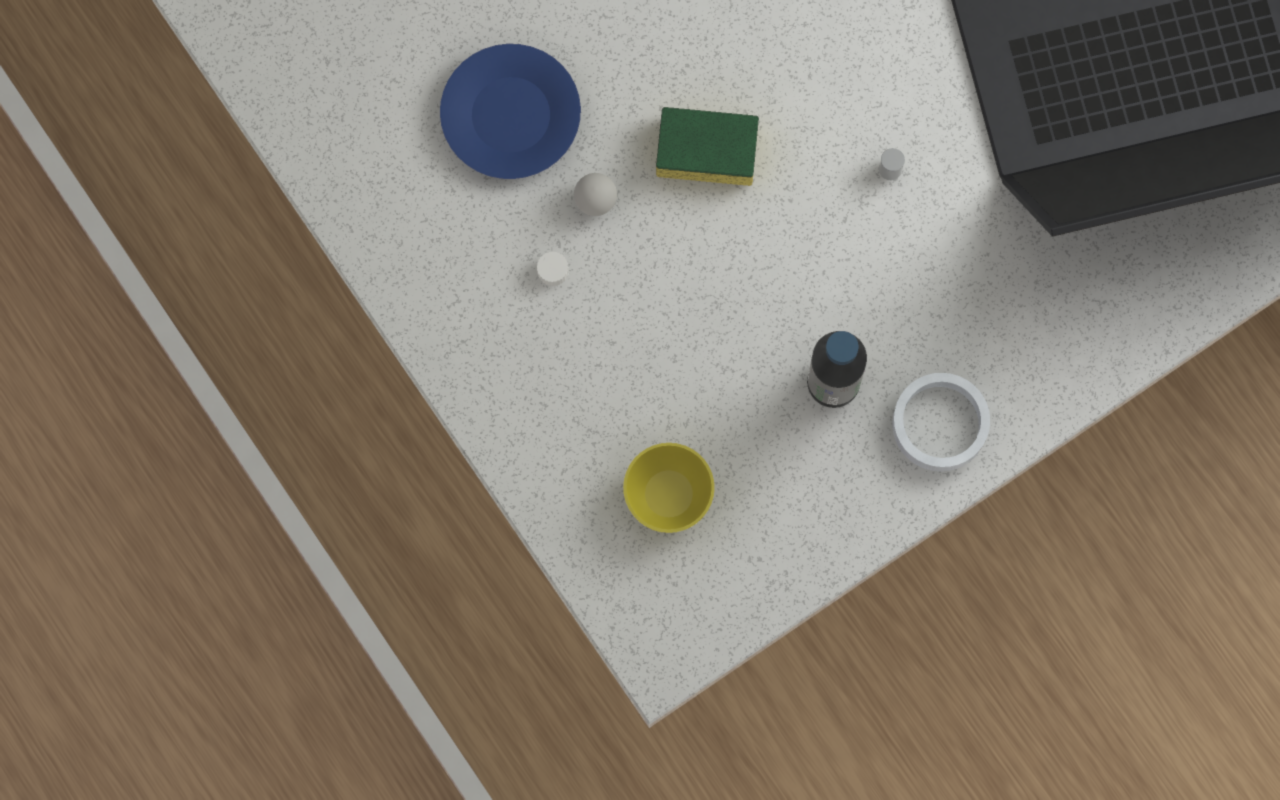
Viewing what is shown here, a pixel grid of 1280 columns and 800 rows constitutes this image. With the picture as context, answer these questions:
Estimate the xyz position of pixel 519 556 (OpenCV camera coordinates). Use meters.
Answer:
(-0.148, 0.192, 4.050)

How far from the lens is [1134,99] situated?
3.289 meters

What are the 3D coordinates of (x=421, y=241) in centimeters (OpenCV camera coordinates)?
(-21.7, -15.8, 327.5)

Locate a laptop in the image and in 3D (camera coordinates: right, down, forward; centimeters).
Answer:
(1125, 102), at (48.5, -29.7, 328.8)

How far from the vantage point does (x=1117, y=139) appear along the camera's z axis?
10.765 ft

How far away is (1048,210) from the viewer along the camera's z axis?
10.258 ft

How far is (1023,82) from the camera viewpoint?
3293 millimetres

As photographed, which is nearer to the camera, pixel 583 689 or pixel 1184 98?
pixel 1184 98

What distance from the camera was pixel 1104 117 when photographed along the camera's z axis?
328.5cm

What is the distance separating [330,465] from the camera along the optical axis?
4075 mm

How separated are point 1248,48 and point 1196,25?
0.057m

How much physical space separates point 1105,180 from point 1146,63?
0.592 ft

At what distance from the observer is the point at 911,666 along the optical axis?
158.26 inches

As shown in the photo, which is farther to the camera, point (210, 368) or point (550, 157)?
point (210, 368)

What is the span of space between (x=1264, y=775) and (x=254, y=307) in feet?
4.492

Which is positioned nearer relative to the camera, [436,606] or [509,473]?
[509,473]

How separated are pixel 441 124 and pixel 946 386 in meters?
0.565

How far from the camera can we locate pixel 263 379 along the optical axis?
4098 millimetres
